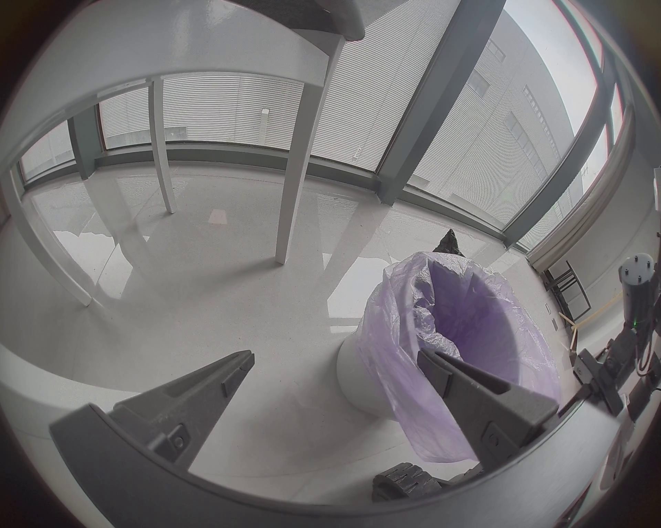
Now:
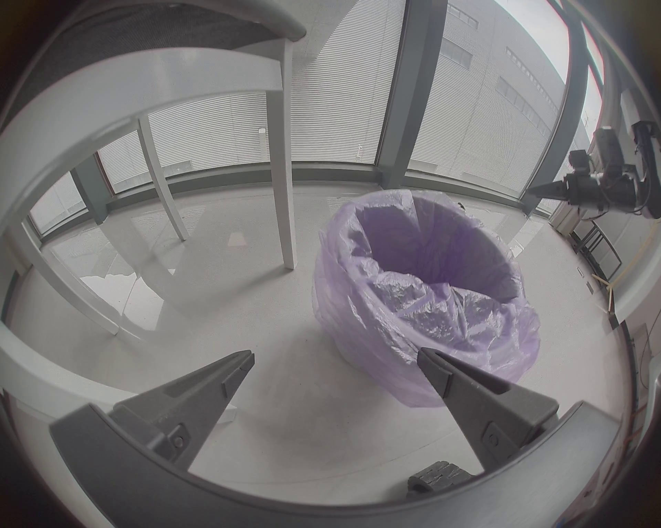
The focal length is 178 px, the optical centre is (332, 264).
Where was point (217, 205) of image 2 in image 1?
[209, 182]
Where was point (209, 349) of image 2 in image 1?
[188, 337]
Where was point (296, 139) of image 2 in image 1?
hidden
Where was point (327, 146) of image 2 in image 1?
[333, 144]
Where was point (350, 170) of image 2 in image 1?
[350, 173]
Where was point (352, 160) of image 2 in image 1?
[352, 163]
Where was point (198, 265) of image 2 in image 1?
[182, 244]
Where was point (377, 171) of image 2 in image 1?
[377, 179]
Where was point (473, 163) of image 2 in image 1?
[465, 189]
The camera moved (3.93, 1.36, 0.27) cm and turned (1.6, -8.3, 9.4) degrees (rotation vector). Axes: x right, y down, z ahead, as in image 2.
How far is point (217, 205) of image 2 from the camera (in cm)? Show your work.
In image 1: (209, 182)
Lens distortion: too large to triangulate
Estimated depth: about 57.0 cm
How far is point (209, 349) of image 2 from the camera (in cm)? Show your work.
In image 1: (188, 337)
Lens distortion: too large to triangulate
Estimated depth: about 28.2 cm
